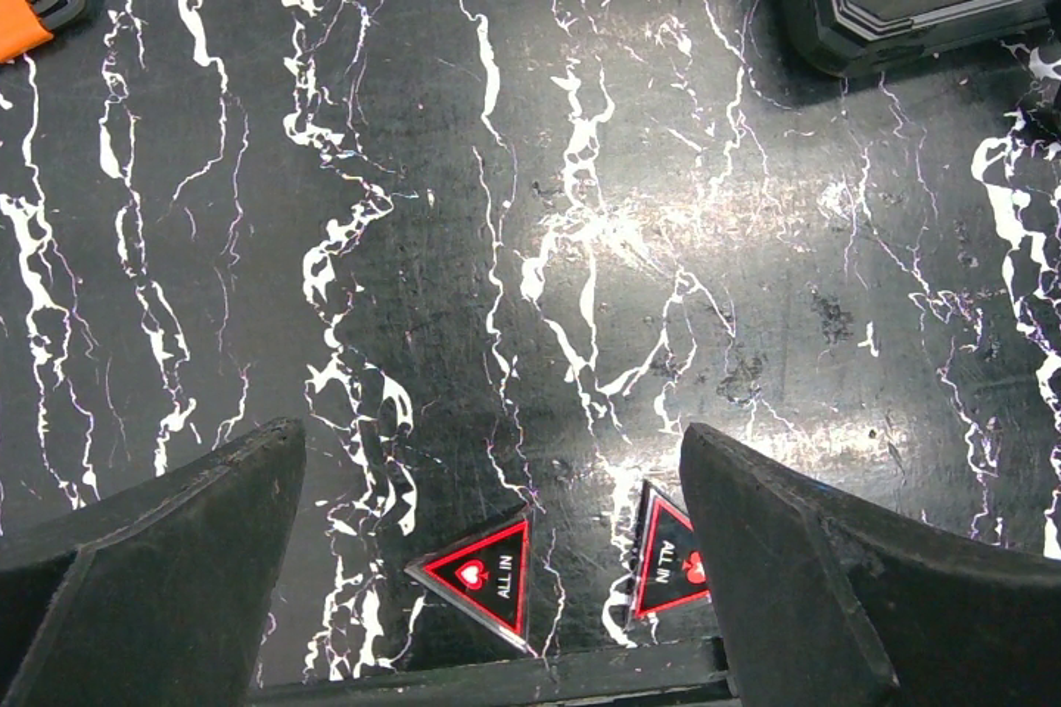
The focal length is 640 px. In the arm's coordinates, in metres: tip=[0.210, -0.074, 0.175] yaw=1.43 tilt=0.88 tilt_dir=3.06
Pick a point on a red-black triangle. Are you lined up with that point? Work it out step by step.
Red-black triangle: pixel (473, 570)
Spot straight below the gripper: (518, 395)
Offset right in the picture ≈ -0.020 m
Offset up in the picture ≈ -0.085 m
Picture right, in the arm's axes = (cos(yaw), sin(yaw)) = (cos(1.43), sin(1.43)) = (0.140, 0.990)
Picture up, in the arm's axes = (-sin(yaw), cos(yaw)) = (-0.990, 0.140)
Move = offset right * picture right + offset up * picture up = -0.020 * (0.140, 0.990) + (-0.085) * (-0.990, 0.140) = (0.081, -0.032) m
Target = tip + move = (0.210, -0.074) + (0.081, -0.032) = (0.291, -0.106) m
Distance to move = sqrt(0.081^2 + (-0.032)^2) = 0.087 m
Lined up (within 0.02 m)? 0.087 >= 0.02, so no
